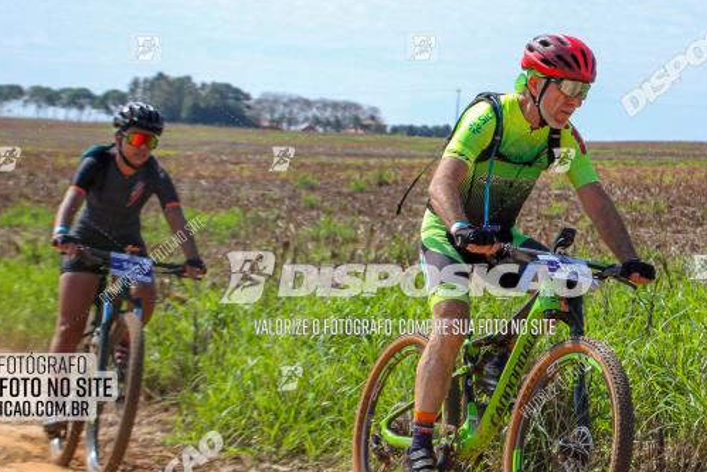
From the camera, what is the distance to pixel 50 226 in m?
21.0

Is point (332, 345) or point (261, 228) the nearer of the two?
point (332, 345)

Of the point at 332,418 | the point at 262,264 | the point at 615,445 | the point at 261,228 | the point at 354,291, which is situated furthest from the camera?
the point at 261,228

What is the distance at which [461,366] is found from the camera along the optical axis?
6213 millimetres

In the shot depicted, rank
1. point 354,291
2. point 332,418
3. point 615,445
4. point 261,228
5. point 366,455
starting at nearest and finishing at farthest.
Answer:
point 615,445, point 366,455, point 332,418, point 354,291, point 261,228

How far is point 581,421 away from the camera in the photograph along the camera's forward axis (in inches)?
215

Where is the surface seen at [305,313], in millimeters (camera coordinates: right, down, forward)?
(-449, 732, 10047)

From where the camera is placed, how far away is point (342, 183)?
25.7 m

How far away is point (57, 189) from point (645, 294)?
71.2 feet

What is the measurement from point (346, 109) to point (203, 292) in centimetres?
570

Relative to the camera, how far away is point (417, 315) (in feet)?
29.9

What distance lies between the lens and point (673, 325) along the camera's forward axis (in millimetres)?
7438

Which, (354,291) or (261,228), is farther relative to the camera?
(261,228)

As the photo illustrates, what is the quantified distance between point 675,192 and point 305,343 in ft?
35.6

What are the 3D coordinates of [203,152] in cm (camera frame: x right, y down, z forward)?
(-456, -253, 3319)

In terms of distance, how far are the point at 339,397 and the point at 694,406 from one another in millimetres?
3037

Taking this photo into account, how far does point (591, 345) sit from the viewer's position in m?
5.35

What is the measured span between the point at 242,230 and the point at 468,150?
11.8 metres

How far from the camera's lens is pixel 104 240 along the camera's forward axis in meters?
8.81

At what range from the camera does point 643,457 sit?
6.56m

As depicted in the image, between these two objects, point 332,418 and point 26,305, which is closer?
point 332,418

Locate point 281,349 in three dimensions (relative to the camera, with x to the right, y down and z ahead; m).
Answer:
(-0.63, 1.00, 9.39)

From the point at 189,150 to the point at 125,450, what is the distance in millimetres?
22126
